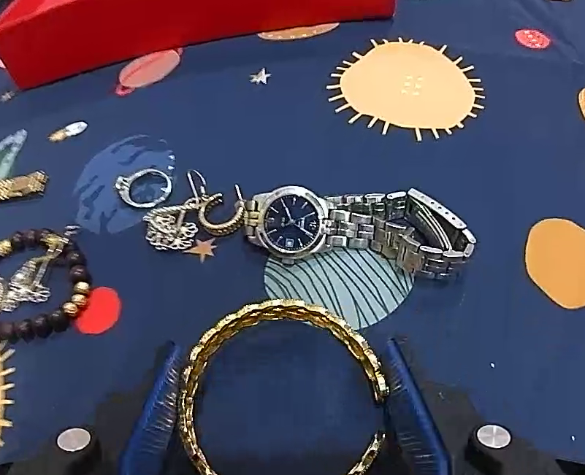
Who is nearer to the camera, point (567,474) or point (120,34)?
Point (567,474)
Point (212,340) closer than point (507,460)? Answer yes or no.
No
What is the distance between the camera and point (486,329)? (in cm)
Around 12.9 cm
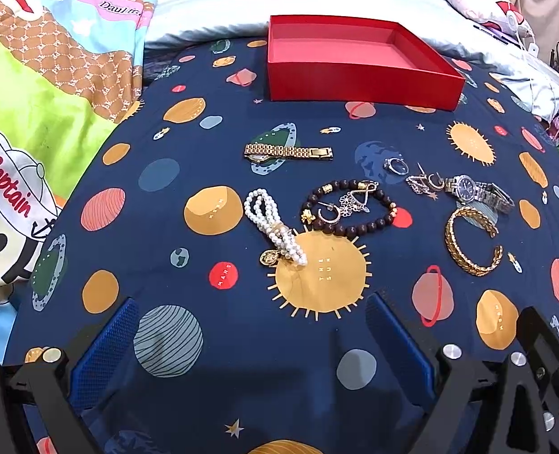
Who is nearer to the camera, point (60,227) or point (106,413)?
Point (106,413)
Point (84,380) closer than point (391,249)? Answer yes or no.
Yes
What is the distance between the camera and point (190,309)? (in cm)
Around 16.6 cm
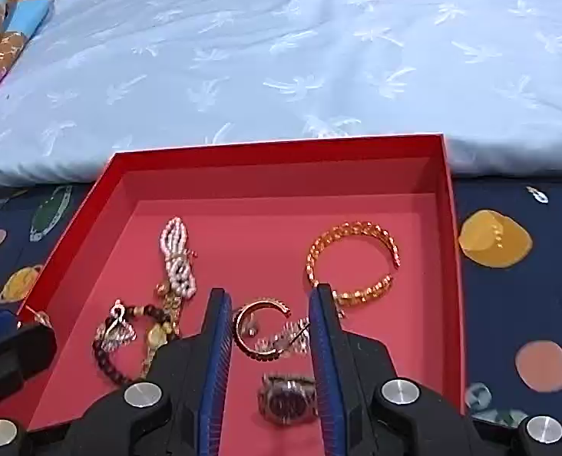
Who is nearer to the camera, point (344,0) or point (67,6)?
Point (344,0)
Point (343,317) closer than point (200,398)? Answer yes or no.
No
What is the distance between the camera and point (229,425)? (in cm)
Around 23.4 cm
